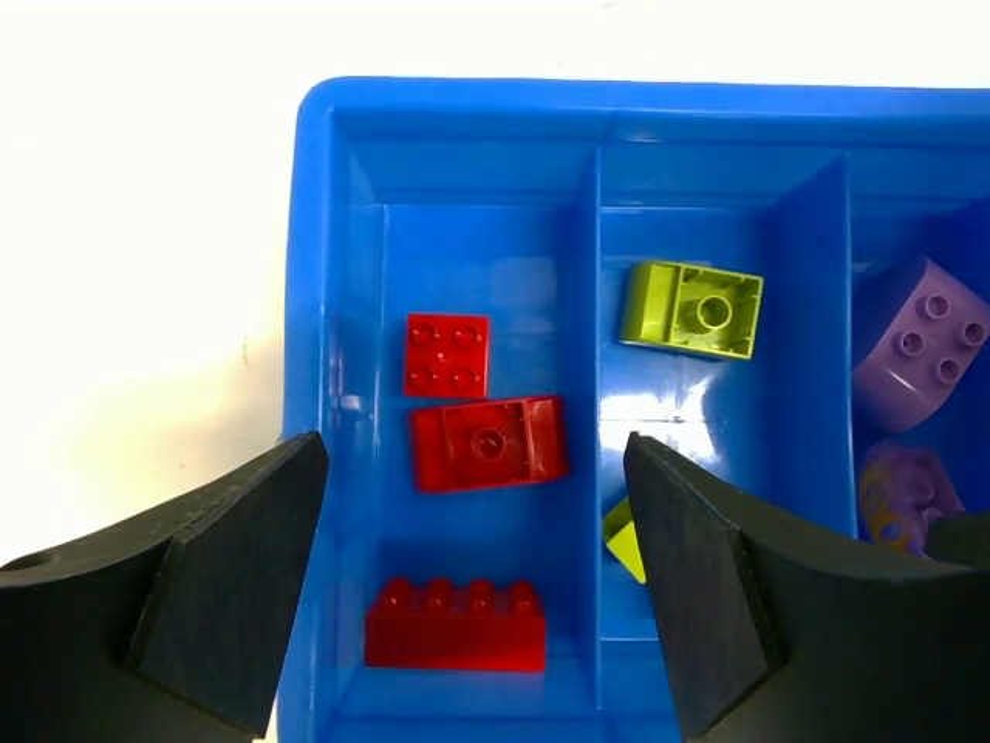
Q1. If a robot misplaced the red lego at (444,627) onto the purple brick at (919,324)'s location, which direction in the image fixes it, right or left? Answer in JSON.
A1. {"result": "left"}

Q2. Which is horizontally closer to the left edge of the image, the purple brick at (919,324) or the red lego at (444,627)? Answer in JSON.
A2. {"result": "the red lego"}

